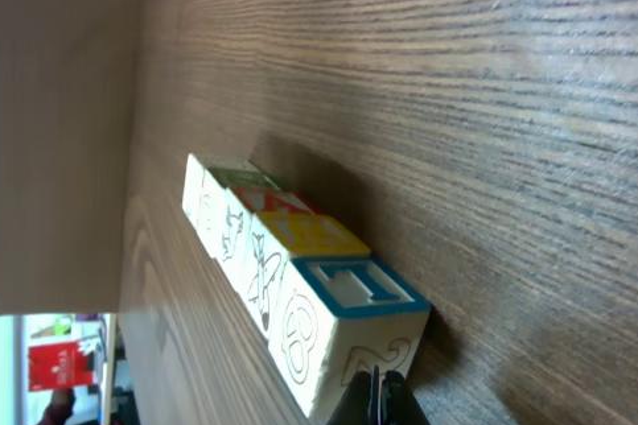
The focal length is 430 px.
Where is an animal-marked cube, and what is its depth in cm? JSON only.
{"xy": [352, 313], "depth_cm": 9.9}
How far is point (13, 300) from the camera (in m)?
0.59
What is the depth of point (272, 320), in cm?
12.3
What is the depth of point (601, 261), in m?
0.08
